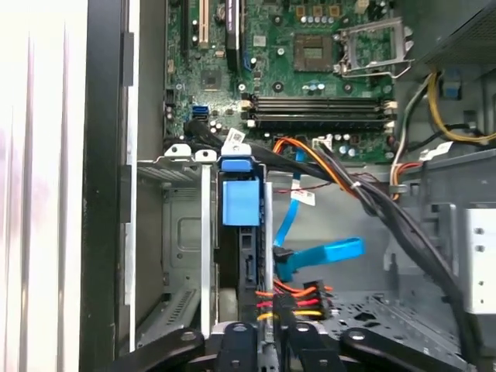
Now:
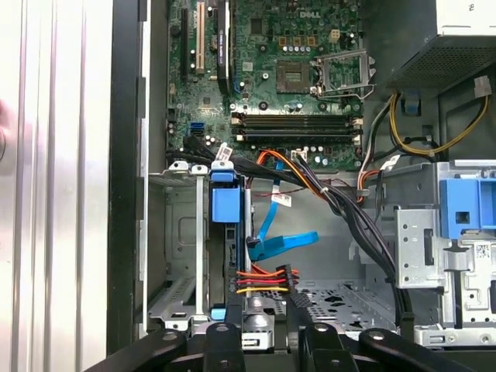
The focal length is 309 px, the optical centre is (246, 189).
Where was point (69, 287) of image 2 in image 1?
[49, 301]
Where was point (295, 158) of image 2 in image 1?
[318, 147]
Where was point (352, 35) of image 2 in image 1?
[382, 3]
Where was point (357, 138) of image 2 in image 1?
[391, 124]
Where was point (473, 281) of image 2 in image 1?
out of view
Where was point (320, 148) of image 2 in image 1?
[346, 136]
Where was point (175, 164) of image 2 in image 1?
[173, 149]
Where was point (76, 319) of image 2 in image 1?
[57, 339]
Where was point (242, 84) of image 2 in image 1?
[253, 60]
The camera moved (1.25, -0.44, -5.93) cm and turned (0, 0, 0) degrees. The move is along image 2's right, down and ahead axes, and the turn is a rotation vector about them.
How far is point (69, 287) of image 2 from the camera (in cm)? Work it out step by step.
In image 1: (49, 301)
Lens distortion: small
Corrected for the turn = (49, 301) rotated by (0, 0, 0) degrees = (49, 301)
Parallax in x = 49 − 69 = -20 px
Pixels from centre = 49 − 246 = -197 px
Depth = (focal length × move right − pixels from centre × move ahead) / parallax = (309 × 1.25 − (-197) × (-5.93)) / (-20) = (386.25 − 1168.21) / (-20) = -781.96 / (-20) = 39.1 cm
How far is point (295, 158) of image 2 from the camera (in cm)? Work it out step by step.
In image 1: (318, 147)
Lens distortion: small
Corrected for the turn = (318, 147) rotated by (0, 0, 0) degrees = (318, 147)
Parallax in x = 318 − 295 = 23 px
Pixels from centre = 318 − 246 = 72 px
Depth = (focal length × move right − pixels from centre × move ahead) / parallax = (309 × 1.25 − 72 × (-5.93)) / 23 = (386.25 − (-426.96)) / 23 = 813.21 / 23 = 35.4 cm
